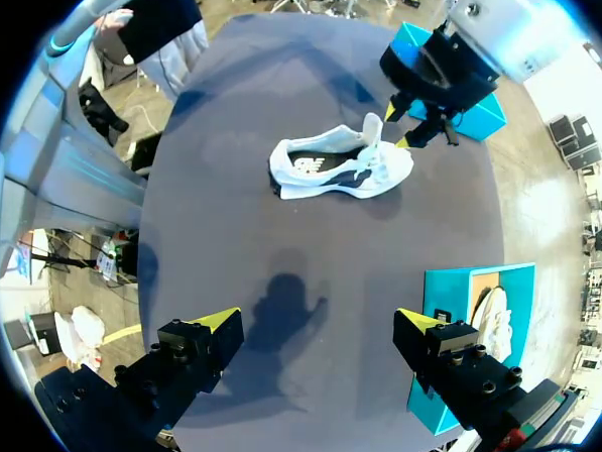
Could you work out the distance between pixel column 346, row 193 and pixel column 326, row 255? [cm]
13.2 cm

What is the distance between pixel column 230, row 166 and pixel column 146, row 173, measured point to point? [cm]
81.9 cm

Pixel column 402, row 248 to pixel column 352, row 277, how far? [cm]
12.6 cm

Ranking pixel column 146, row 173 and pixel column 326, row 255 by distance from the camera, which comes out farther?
pixel column 146, row 173

